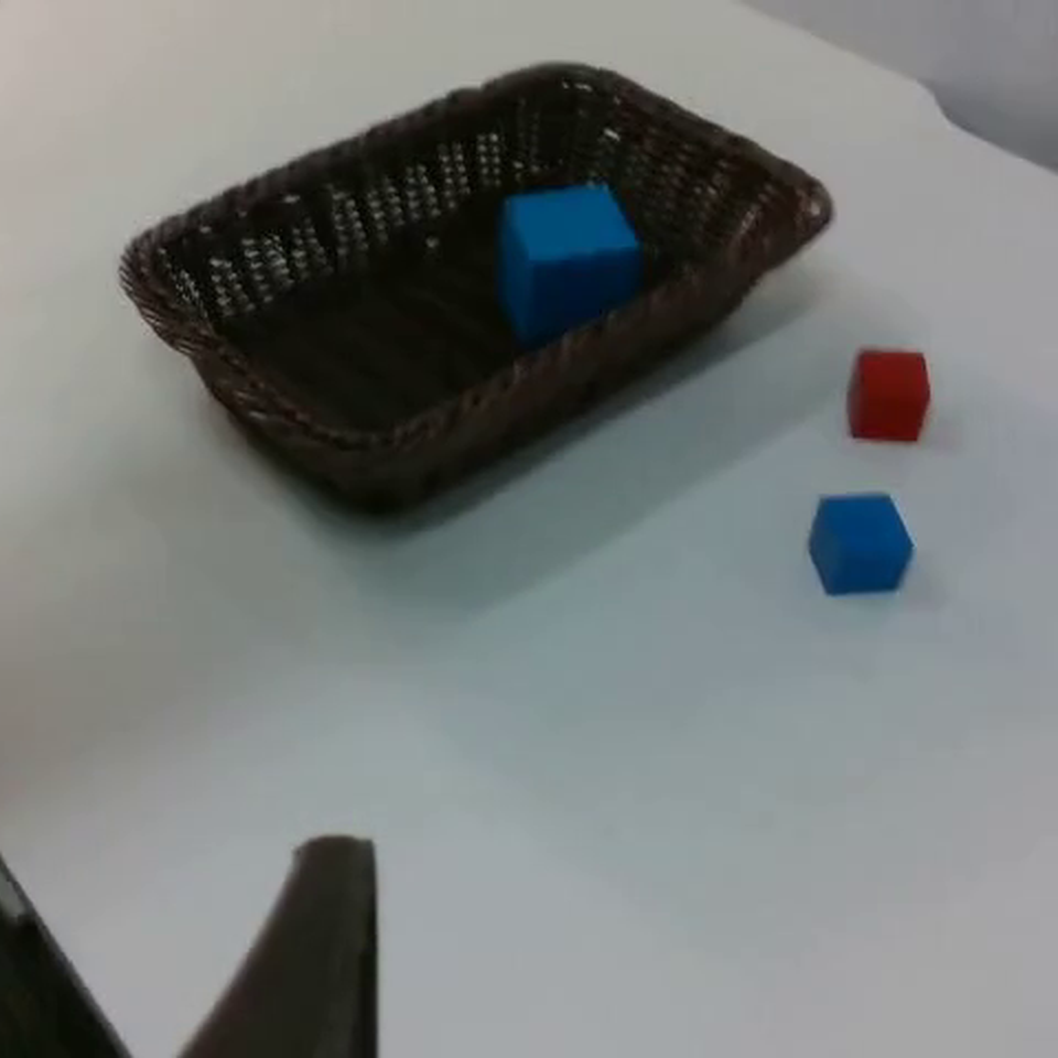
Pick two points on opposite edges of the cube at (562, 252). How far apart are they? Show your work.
Physical size ≈ 6.6 cm
Opposite edges: (498, 284), (627, 222)
Apparent size = √((627 − 498)² + (284 − 222)²) = 143 px
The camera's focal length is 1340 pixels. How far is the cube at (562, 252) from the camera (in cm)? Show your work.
Depth = focal length × physical size ÷ apparent size = 1340 × 6.6 ÷ 143 = 61.8 cm
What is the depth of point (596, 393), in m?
0.609
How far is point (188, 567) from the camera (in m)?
0.558
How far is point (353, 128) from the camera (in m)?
0.811
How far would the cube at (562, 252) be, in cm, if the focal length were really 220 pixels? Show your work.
Depth = focal length × physical size ÷ apparent size = 220 × 6.6 ÷ 143 = 10.2 cm
